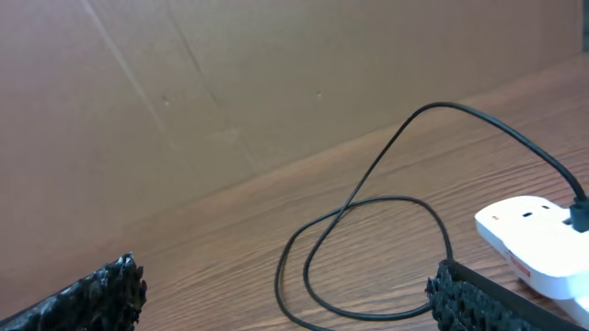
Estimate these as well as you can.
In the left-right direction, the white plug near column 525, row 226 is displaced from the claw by 20.3 cm right.
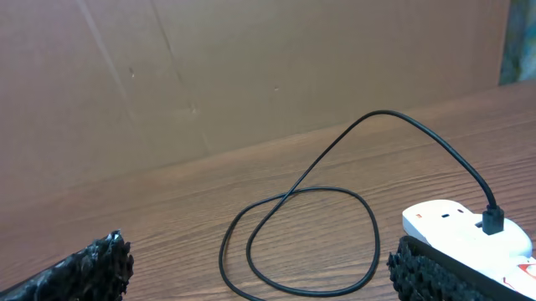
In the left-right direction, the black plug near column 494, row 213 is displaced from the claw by 17.8 cm right.
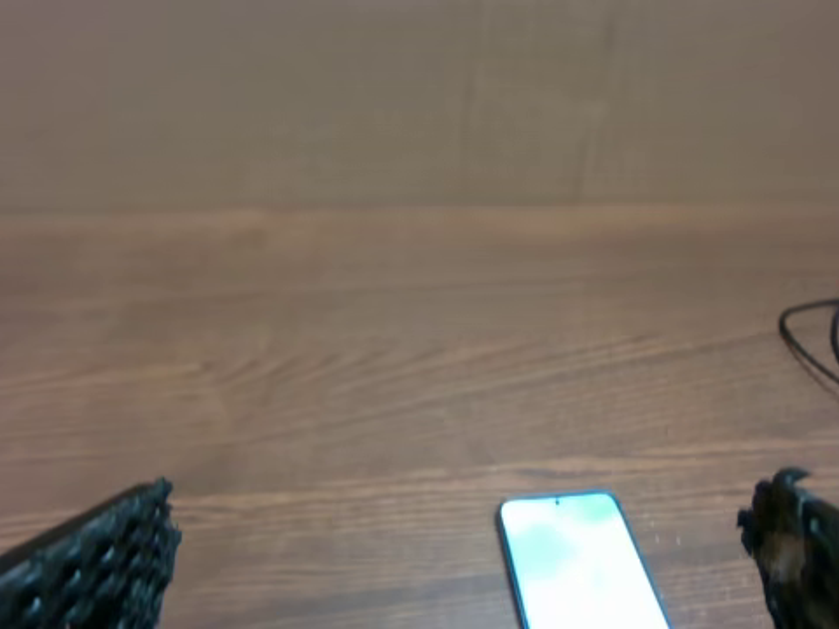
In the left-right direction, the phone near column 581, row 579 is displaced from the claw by 7.4 cm right.
